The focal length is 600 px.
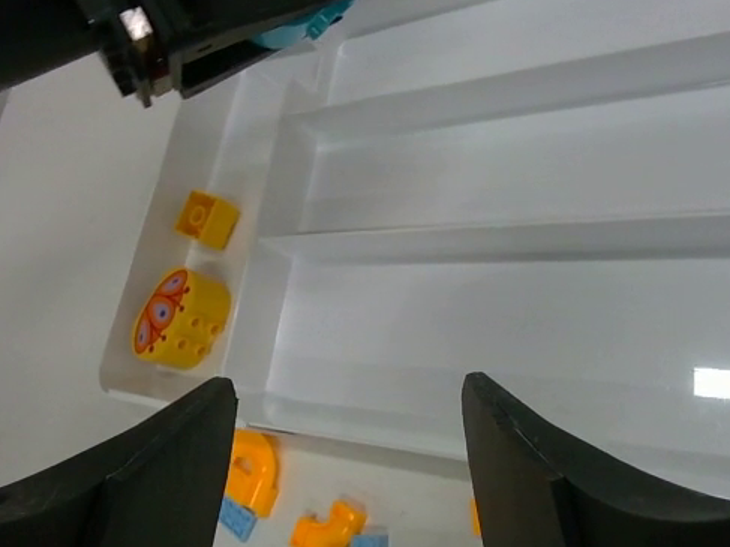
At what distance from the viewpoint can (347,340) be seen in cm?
32.1

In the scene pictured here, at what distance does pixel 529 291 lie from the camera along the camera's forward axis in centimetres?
27.6

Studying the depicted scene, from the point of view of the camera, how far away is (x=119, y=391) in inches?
13.56

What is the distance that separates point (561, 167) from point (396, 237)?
8.6 cm

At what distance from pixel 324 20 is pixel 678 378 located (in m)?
0.20

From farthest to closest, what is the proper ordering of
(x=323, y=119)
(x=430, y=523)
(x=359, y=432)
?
(x=323, y=119)
(x=359, y=432)
(x=430, y=523)

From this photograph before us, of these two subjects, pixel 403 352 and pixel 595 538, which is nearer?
pixel 595 538

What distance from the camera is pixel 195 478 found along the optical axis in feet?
0.37

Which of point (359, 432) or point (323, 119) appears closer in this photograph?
point (359, 432)

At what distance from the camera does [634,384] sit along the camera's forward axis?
0.24 m

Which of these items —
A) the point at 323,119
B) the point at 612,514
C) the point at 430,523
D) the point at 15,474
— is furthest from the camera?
the point at 15,474

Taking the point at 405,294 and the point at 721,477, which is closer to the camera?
the point at 721,477

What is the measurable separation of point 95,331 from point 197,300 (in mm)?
147

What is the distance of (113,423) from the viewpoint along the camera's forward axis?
1.332ft

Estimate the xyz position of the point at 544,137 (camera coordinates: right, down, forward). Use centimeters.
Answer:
(9.0, -6.8, 29.9)

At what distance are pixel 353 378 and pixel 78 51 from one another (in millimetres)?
190

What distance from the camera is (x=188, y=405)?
0.12 m

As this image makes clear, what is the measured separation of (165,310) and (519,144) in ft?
0.74

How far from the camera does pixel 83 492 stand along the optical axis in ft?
0.25

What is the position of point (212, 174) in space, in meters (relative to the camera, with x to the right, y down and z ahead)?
(-0.110, -0.071, 0.433)

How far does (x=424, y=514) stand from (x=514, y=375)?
7.7cm

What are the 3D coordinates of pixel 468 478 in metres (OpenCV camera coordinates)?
(0.047, 0.093, 0.263)

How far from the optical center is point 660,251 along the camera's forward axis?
0.818ft
